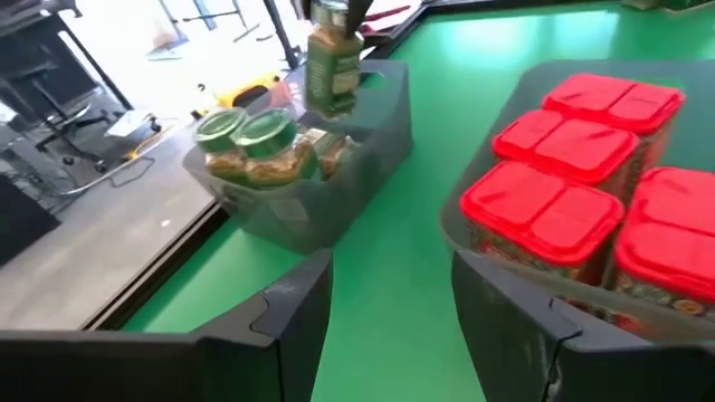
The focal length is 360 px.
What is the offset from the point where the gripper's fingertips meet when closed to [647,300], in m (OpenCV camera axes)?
(0.108, 0.020, 0.038)

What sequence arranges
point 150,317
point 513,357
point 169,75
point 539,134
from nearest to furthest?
point 513,357 < point 539,134 < point 150,317 < point 169,75

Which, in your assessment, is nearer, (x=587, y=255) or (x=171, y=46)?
(x=587, y=255)

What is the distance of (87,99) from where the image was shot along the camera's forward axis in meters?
3.474

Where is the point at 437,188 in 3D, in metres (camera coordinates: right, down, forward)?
(0.070, -0.016, 0.331)

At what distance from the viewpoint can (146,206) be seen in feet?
7.657

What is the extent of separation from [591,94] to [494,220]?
0.119m

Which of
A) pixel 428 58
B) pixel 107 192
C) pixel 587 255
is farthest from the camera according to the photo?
pixel 107 192

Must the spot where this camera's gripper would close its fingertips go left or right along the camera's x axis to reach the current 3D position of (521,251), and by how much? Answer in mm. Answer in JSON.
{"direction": "right", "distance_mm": 66}

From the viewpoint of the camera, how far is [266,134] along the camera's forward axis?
10.27 inches

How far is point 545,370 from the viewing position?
6.0 cm

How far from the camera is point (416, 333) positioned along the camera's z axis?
0.791 ft

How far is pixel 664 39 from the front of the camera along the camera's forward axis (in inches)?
15.79

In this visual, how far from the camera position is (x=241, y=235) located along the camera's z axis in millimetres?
362

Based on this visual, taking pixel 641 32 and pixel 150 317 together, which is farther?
pixel 641 32

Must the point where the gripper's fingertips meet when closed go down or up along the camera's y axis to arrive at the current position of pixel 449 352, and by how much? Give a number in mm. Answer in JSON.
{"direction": "down", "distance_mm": 73}

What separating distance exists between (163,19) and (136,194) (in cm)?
299.0

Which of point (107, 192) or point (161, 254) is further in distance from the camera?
point (107, 192)

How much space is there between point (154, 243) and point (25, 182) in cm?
163.8

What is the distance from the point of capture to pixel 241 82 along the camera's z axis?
2.807 meters

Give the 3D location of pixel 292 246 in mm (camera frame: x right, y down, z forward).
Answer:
(-60, 36, 318)

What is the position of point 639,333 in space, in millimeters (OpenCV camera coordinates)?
(116, 53, 149)

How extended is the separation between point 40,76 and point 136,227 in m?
2.103

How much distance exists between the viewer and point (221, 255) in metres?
0.349

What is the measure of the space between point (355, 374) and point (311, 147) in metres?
0.167

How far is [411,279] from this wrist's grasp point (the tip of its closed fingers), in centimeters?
16.8
